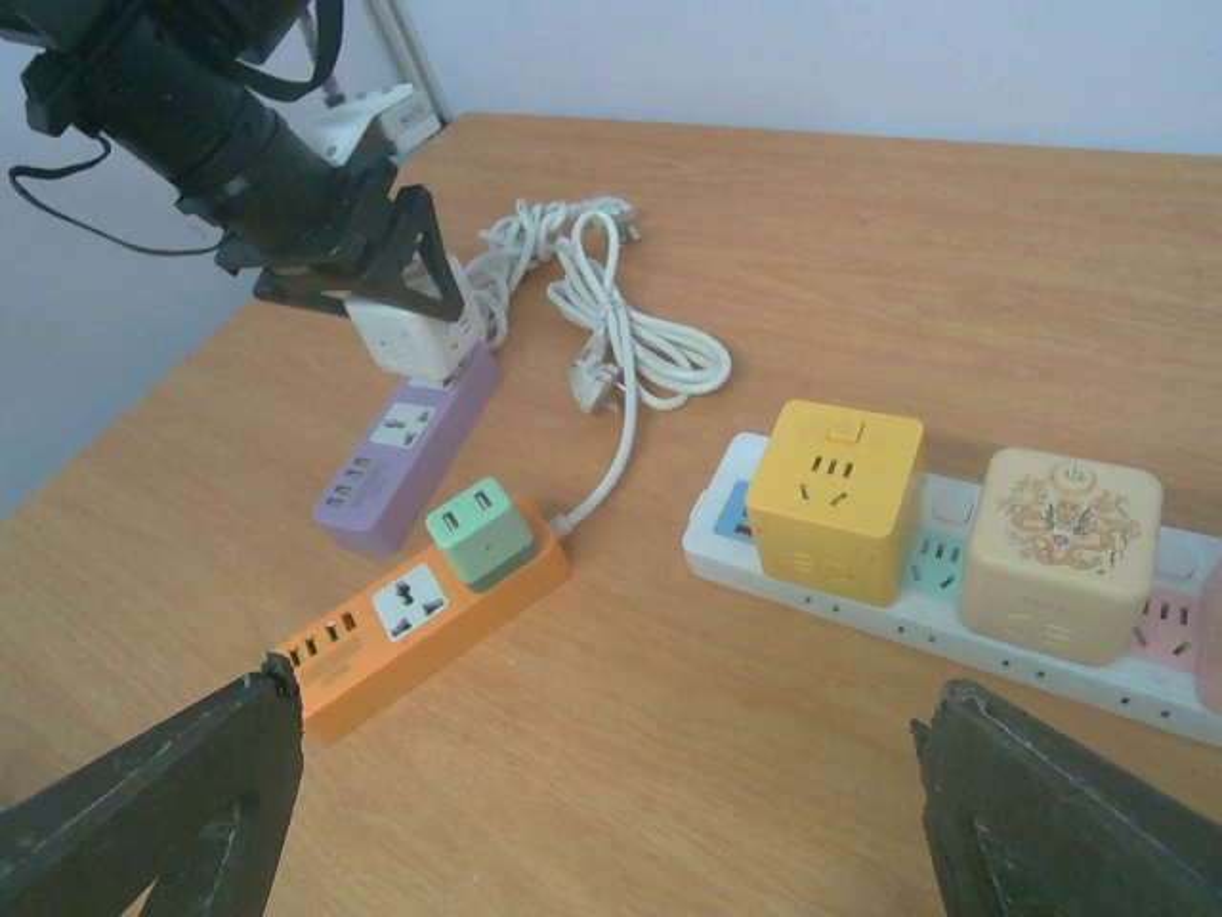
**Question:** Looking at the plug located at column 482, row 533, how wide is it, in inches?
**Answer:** 1.5 inches

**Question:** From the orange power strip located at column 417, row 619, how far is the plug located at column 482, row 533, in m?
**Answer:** 0.065 metres

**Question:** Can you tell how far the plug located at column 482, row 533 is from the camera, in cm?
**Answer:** 35.3 centimetres

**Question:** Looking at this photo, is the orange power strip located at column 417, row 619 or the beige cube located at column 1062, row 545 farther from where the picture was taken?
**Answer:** the orange power strip

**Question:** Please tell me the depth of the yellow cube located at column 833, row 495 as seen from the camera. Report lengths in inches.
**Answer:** 11.5 inches

